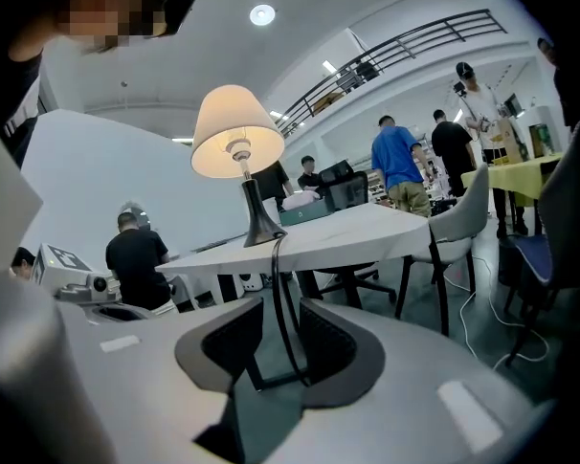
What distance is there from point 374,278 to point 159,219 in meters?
2.56

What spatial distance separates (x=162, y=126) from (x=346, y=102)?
5938 millimetres

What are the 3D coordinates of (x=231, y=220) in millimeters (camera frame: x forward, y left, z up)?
(2379, 1012, 197)

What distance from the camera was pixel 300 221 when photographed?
2.121 ft

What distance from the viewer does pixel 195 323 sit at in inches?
2.25

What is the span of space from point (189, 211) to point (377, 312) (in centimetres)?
242.9

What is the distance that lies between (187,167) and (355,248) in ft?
8.64

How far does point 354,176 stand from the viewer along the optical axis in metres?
1.14

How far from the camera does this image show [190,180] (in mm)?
1904

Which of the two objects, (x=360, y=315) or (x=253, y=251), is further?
(x=253, y=251)

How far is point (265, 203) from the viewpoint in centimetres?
81.0

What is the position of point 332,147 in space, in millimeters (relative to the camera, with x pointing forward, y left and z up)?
(3175, -1052, 2037)

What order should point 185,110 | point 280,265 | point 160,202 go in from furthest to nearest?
point 185,110, point 160,202, point 280,265

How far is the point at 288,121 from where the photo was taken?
3.46 m

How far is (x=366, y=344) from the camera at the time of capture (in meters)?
0.05

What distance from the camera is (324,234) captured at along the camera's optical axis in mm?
160

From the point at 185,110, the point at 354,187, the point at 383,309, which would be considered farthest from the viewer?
the point at 185,110

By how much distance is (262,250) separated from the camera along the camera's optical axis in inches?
7.14

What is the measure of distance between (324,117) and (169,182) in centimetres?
319.1

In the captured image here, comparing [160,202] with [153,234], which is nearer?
[153,234]

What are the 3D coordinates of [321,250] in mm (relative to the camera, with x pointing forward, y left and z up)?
(103, -22, -13)

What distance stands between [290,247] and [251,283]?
1.87 meters

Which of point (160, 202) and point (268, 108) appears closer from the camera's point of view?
point (160, 202)
